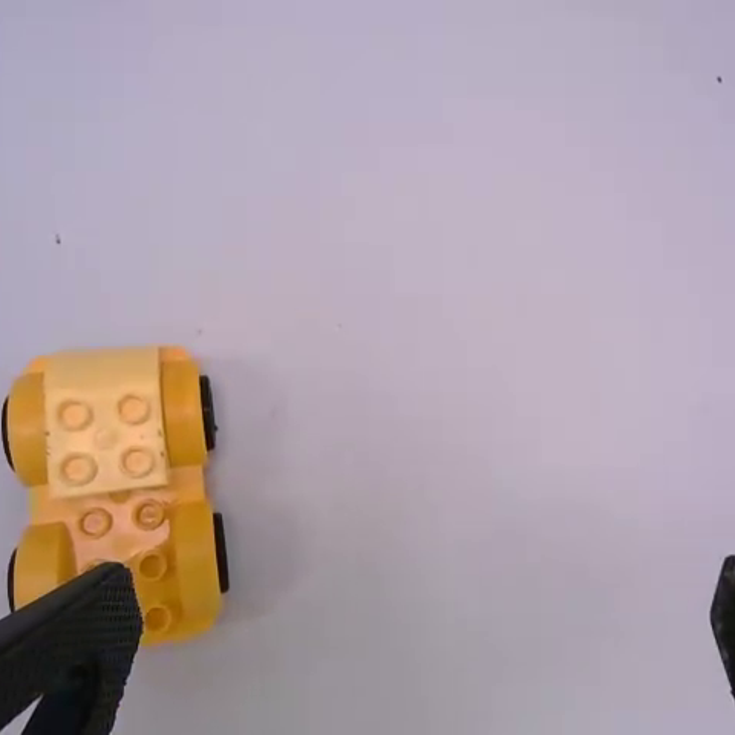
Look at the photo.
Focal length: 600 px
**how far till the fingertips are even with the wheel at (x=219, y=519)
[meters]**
Around 0.092 meters forward.

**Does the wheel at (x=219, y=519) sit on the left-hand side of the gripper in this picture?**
yes

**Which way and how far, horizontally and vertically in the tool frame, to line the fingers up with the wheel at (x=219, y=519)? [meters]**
It's 0.070 meters left and 0.062 meters down.

